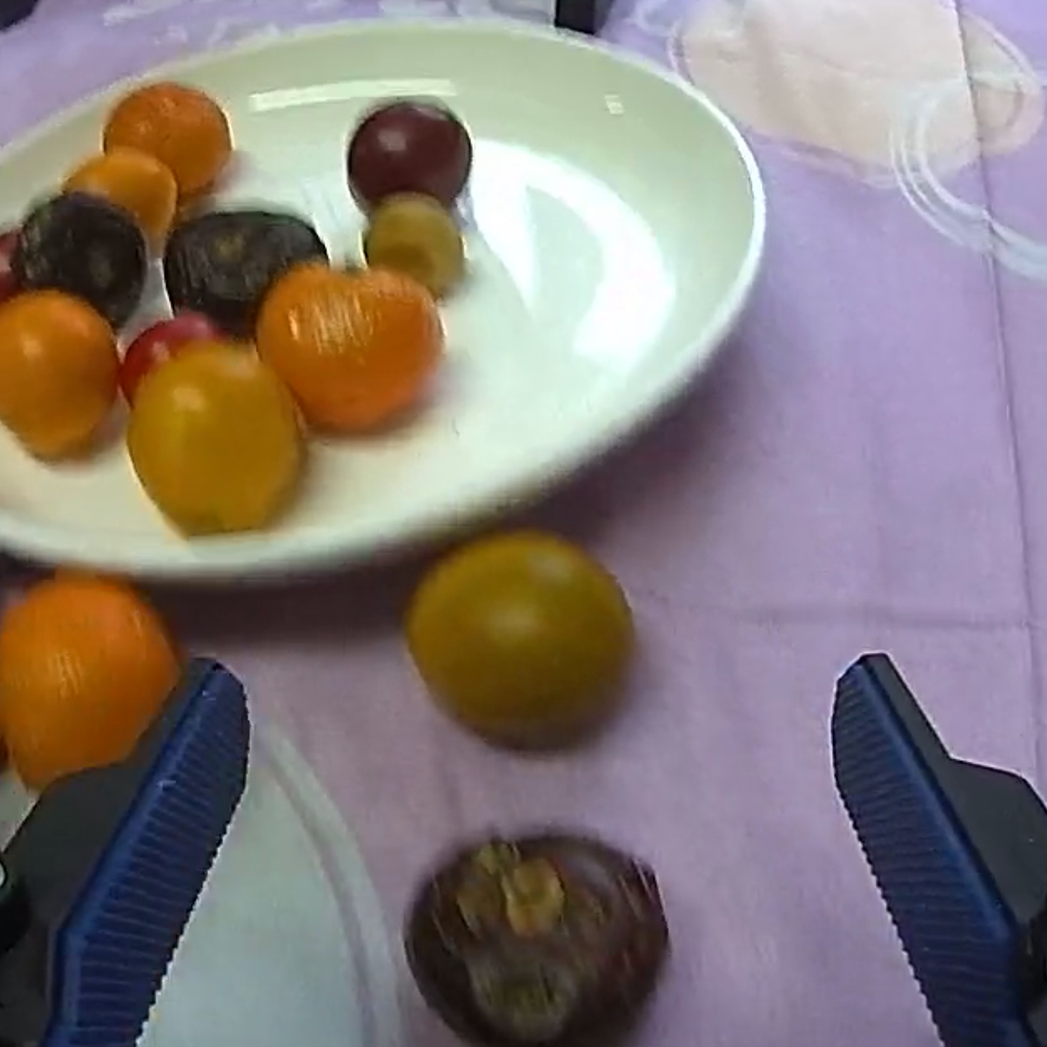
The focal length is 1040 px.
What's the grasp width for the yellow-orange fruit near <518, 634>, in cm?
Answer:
~4.2 centimeters
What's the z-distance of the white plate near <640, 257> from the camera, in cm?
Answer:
~28.5 centimeters
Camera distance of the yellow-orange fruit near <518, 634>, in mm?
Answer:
~177 millimeters
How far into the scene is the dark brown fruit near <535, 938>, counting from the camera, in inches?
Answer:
~5.6 inches
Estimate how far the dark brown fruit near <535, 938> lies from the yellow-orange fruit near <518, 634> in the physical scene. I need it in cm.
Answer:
~5.4 centimeters
